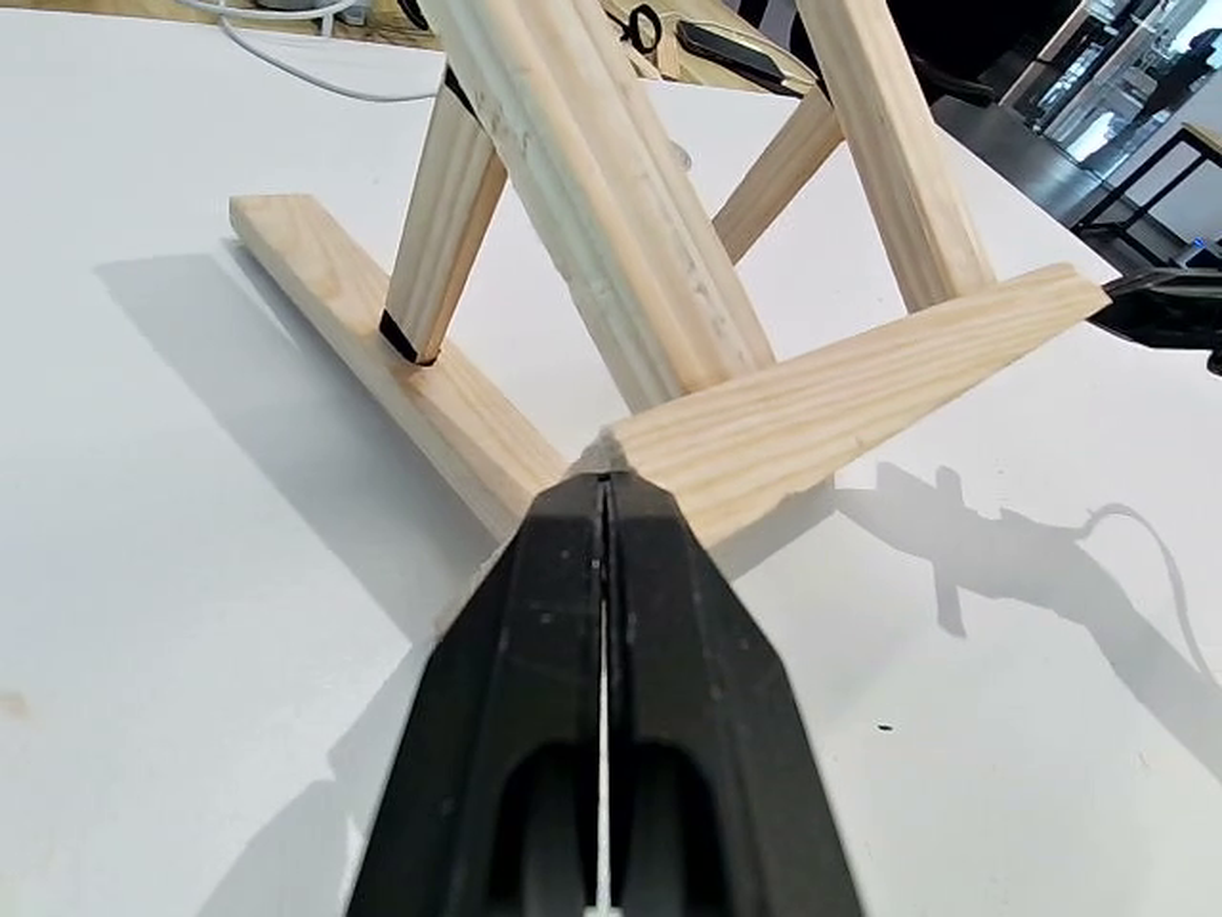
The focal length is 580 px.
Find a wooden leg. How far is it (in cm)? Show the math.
Location: (936, 253)
Edge pixels: (854, 158), (934, 128)
Size in the image = √((934 − 854)² + (158 − 128)²) = 85 px
Actual size ≈ 2.8 cm
Depth = focal length × actual size ÷ size in the image = 580 × 2.8 ÷ 85 = 19.1 cm
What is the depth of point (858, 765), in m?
0.230
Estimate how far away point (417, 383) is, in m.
0.217
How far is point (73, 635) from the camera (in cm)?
16.5
